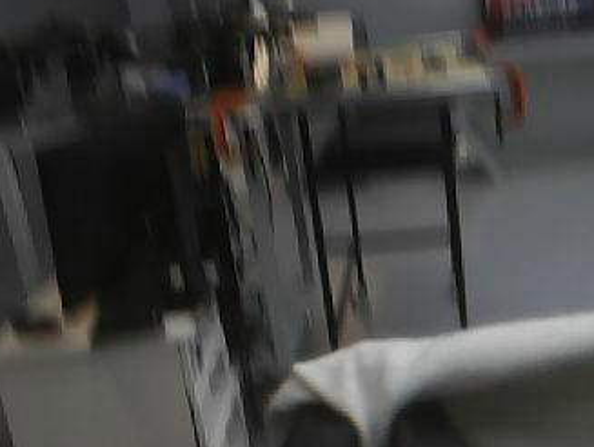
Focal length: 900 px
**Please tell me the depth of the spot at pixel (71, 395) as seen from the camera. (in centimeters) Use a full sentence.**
From where the picture was taken, the spot at pixel (71, 395) is about 131.7cm away.

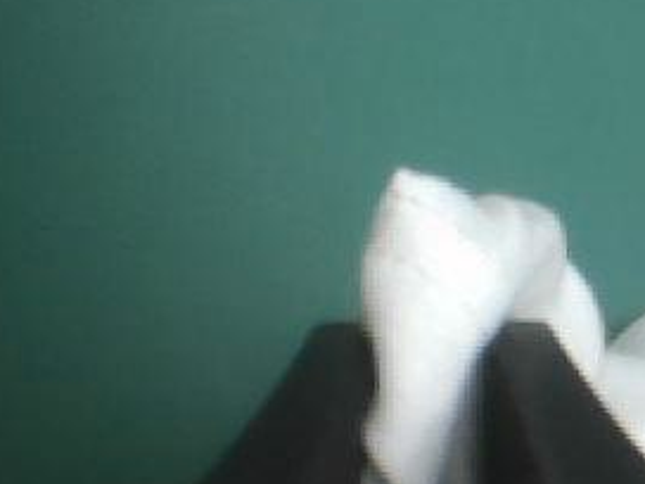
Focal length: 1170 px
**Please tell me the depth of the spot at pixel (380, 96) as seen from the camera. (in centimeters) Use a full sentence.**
From where the picture was taken, the spot at pixel (380, 96) is about 25.9cm away.

